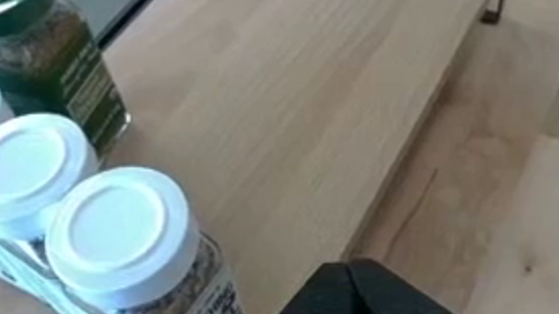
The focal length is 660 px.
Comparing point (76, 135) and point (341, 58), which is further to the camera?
point (341, 58)

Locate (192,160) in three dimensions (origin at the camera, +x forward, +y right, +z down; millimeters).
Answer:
(349, -46, 2)

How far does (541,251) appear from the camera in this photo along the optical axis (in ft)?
1.116

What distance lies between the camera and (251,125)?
14.16 inches

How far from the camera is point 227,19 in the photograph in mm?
417

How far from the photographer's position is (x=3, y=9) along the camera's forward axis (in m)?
0.274

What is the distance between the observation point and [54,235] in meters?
0.197

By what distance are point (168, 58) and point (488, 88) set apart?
0.199 meters

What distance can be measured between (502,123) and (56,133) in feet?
0.891

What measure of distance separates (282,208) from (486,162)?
13.2cm

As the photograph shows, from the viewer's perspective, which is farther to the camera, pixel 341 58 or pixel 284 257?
pixel 341 58

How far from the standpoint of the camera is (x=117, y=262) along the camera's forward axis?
0.189m

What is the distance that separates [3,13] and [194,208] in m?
0.125

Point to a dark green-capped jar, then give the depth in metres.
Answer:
(37,47), 0.292 metres

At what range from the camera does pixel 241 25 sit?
411 millimetres

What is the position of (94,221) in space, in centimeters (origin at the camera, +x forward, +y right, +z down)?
(19.9, -5.6, 1.9)

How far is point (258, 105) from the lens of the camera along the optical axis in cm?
36.8

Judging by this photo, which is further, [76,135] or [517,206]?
[517,206]
